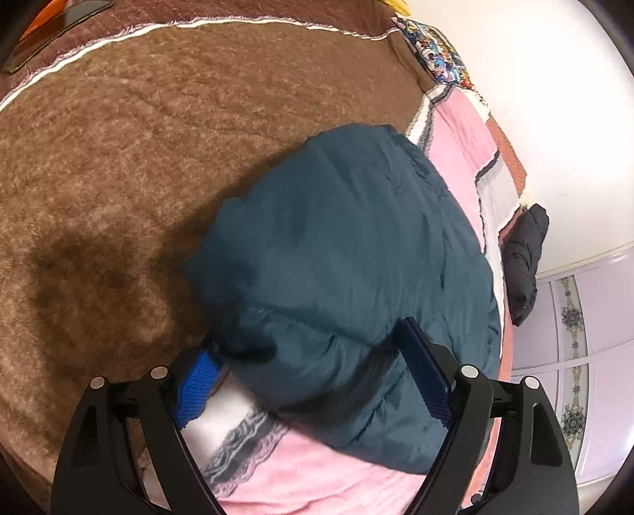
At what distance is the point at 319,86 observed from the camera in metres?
0.236

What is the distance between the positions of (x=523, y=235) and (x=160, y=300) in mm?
1327

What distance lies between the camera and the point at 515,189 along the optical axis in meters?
0.890

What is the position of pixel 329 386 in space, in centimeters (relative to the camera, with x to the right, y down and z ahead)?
(0.7, 5.8, 10.2)

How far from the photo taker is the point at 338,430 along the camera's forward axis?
0.352 feet

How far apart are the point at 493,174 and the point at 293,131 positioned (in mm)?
1088

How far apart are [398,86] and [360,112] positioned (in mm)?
328

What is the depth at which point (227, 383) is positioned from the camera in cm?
12.1

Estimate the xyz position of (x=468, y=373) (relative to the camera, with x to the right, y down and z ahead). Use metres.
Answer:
(0.053, 0.039, 0.066)

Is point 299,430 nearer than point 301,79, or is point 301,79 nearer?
point 299,430

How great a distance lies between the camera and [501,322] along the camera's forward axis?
61.9cm

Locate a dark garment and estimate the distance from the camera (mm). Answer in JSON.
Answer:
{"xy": [525, 253], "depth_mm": 803}

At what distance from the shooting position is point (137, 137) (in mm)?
106

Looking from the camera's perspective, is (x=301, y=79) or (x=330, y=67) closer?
(x=301, y=79)

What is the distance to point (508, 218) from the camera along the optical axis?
92.9cm

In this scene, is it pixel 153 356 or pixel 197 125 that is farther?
pixel 197 125

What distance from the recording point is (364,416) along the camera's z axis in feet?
0.360

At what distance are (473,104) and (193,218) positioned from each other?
122.2 centimetres

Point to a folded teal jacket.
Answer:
(349, 269)
